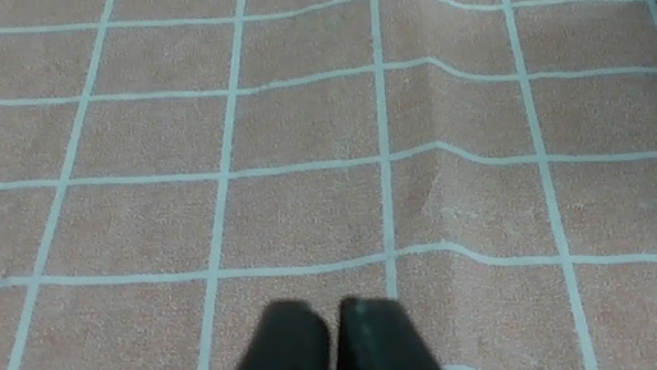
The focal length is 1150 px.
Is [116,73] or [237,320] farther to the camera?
[116,73]

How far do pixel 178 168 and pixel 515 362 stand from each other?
0.115 meters

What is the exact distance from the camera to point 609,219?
311 millimetres

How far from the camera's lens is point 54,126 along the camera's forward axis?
354 millimetres

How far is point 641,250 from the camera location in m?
0.303

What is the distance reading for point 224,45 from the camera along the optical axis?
1.247ft

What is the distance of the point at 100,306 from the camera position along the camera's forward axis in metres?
0.300

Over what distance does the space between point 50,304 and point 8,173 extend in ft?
0.183

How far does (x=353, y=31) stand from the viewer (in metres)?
0.379

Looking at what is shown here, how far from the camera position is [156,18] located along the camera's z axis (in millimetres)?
394

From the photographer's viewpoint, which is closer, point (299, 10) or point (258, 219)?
point (258, 219)

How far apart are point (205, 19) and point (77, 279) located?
4.74 inches

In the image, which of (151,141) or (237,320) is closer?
(237,320)

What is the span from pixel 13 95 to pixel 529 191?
0.166m

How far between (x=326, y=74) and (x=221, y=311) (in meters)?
0.099

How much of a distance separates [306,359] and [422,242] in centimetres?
20.5

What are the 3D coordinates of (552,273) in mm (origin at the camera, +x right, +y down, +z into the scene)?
(57, 22, 299)

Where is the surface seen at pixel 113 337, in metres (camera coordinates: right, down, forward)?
(-0.054, 0.038, 0.292)

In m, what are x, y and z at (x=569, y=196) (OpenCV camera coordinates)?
(0.066, 0.003, 0.319)

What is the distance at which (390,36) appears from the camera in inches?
14.74

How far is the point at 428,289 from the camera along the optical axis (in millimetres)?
292
